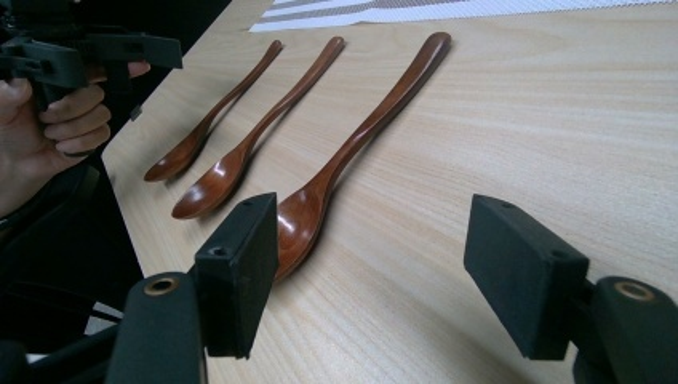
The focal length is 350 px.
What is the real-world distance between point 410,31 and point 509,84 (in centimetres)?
9.6

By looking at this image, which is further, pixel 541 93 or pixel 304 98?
pixel 304 98

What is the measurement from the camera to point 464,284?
0.125 metres

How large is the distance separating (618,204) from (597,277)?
0.026 meters

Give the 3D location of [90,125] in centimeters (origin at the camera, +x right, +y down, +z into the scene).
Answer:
(-21.8, -5.8, 30.3)

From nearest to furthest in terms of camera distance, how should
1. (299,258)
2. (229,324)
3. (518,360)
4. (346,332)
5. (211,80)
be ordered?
1. (229,324)
2. (518,360)
3. (346,332)
4. (299,258)
5. (211,80)

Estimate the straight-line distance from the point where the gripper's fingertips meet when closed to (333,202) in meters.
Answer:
0.074

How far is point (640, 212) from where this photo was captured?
0.106m

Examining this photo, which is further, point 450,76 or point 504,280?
point 450,76

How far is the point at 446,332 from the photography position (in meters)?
0.119

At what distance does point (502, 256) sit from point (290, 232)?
0.113 m

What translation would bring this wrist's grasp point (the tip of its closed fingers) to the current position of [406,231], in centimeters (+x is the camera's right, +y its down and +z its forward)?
(2.1, 1.0, 3.8)

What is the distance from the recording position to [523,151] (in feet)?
0.455

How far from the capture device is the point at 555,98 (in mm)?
143

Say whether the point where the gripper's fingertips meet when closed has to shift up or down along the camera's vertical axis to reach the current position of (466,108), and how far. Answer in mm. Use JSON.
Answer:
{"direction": "up", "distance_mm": 47}

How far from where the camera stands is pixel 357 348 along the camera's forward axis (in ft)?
0.443

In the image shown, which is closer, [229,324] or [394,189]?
[229,324]

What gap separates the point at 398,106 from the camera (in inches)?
7.48

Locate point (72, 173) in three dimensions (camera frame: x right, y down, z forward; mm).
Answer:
(-320, -22, 415)

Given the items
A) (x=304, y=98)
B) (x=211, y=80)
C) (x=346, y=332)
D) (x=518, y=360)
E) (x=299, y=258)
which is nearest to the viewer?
(x=518, y=360)

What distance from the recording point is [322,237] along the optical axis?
177mm

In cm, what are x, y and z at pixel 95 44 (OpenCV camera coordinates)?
(-20.5, -12.4, 29.0)

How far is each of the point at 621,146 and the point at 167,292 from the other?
5.66 inches

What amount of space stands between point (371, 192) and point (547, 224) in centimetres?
7.9

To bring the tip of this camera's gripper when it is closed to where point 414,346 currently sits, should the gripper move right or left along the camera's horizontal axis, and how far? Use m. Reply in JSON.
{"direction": "right", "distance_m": 0.018}

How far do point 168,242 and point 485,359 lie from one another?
23.7cm

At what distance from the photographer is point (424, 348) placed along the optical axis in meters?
0.121
